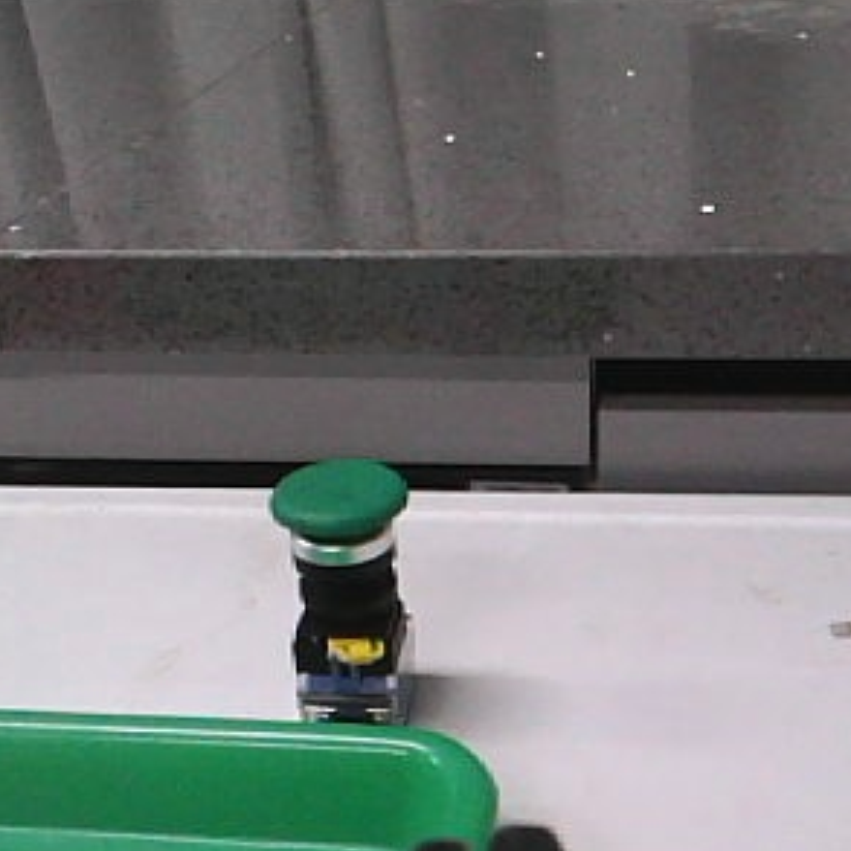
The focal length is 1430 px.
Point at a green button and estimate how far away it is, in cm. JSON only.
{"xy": [335, 501], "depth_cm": 39.1}
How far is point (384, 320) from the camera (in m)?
0.519
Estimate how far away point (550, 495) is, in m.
0.552
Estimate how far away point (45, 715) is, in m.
0.396
